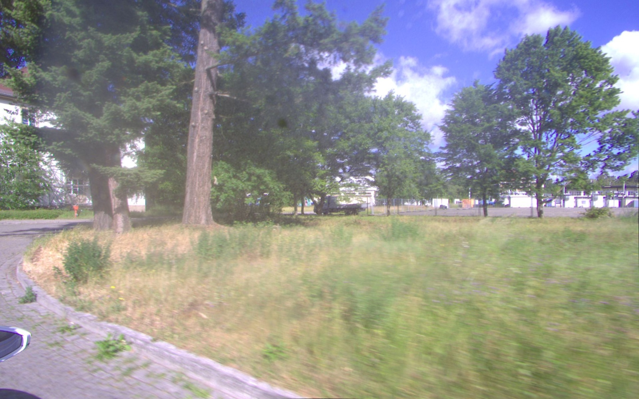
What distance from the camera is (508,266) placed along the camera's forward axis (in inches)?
217

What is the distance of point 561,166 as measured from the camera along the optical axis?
20794mm

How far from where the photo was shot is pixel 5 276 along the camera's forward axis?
668cm

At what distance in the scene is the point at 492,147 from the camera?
65.4 ft

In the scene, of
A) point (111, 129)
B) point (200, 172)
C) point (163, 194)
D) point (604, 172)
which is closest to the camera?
point (111, 129)

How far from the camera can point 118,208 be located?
10.6 meters

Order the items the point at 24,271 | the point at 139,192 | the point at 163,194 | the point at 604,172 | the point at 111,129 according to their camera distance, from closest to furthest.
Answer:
the point at 24,271 < the point at 111,129 < the point at 139,192 < the point at 604,172 < the point at 163,194

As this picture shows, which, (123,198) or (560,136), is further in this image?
(560,136)

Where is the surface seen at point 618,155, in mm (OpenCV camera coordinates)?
(18022, -2939, 19706)

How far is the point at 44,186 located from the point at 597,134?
4488 centimetres

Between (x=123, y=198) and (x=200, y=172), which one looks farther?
(x=200, y=172)

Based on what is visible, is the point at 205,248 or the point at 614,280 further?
the point at 205,248

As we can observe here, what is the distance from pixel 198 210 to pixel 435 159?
19.6 meters

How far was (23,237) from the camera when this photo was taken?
44.5ft

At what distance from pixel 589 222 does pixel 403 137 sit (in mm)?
14312

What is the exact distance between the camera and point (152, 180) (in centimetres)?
1041

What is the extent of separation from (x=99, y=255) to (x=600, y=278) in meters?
7.91

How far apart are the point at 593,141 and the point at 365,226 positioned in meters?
15.1

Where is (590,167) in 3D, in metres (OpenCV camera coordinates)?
(16.26, -2.20, 19.66)

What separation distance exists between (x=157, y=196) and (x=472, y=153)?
52.3 metres

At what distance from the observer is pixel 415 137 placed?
2709 cm

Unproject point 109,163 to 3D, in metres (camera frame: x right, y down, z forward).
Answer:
(-6.73, -1.30, 10.47)

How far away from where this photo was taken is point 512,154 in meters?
23.1
